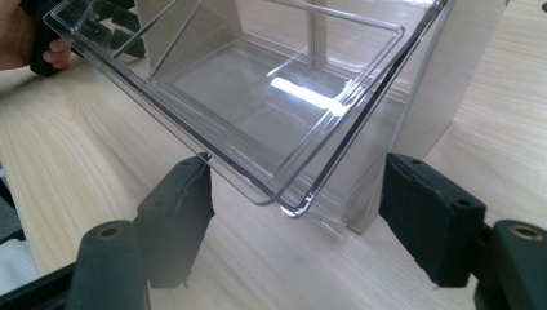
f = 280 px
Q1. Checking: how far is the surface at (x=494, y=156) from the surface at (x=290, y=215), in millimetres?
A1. approximately 178 millimetres

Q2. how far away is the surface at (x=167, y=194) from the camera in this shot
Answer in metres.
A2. approximately 0.074 metres

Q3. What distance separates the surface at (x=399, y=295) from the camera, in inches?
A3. approximately 5.8 inches

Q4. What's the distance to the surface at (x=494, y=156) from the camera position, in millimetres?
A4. approximately 195 millimetres

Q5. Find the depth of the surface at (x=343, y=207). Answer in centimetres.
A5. approximately 18.3 centimetres

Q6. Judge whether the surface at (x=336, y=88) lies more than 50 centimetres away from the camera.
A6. no

